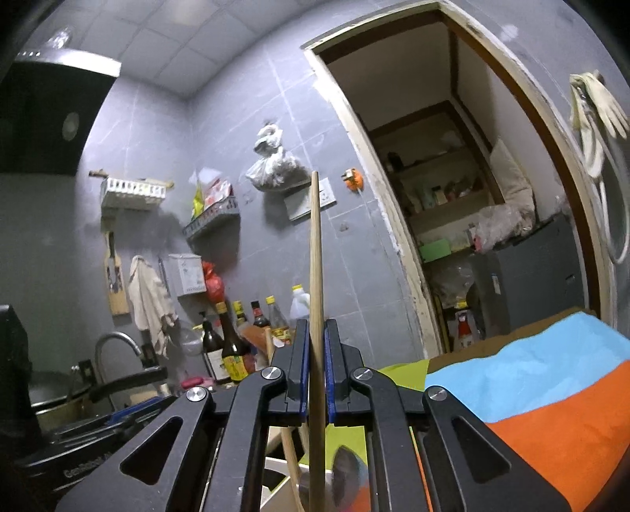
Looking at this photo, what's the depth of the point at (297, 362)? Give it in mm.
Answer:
About 87 millimetres
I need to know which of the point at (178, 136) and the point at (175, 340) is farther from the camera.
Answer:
The point at (178, 136)
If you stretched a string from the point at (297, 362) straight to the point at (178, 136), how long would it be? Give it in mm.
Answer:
About 1359 millimetres
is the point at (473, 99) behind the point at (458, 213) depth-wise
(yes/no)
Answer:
No
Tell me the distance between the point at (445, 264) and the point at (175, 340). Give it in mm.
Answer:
About 1797 millimetres
